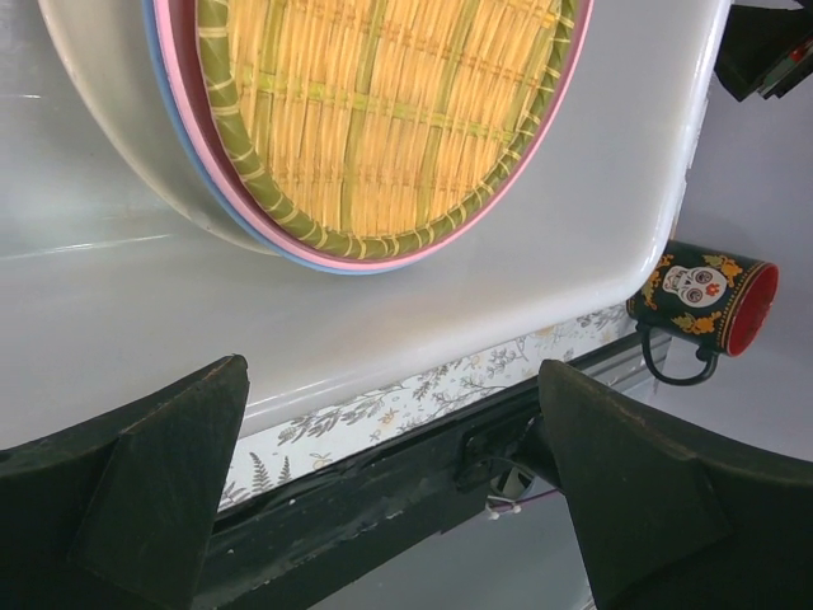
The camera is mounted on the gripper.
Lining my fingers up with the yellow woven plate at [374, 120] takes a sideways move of 0.8 cm to the left.
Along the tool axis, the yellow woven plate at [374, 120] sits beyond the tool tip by 10.7 cm.
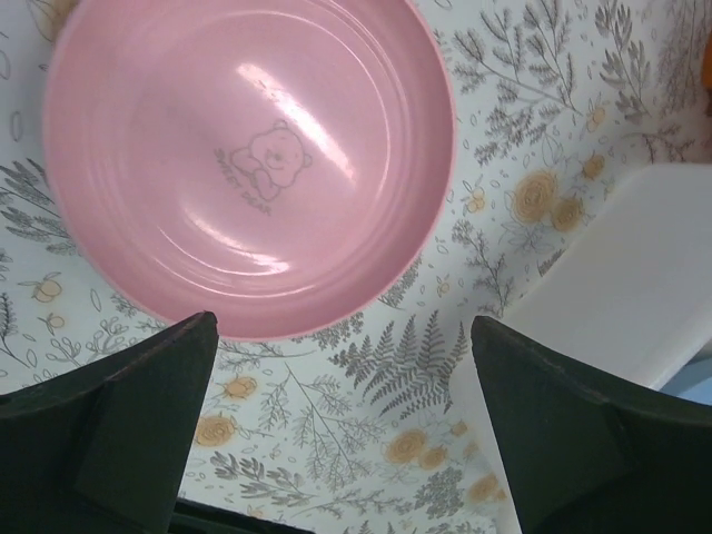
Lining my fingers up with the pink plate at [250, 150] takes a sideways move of 5.0 cm to the left.
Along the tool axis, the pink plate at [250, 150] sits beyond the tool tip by 11.1 cm.
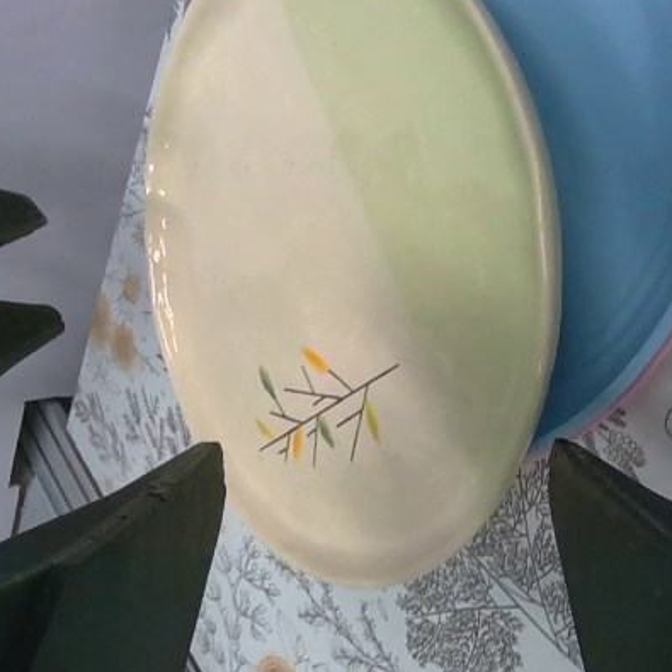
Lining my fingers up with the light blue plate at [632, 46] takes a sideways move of 6.1 cm to the right.
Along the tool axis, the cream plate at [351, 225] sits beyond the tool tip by 8.2 cm.
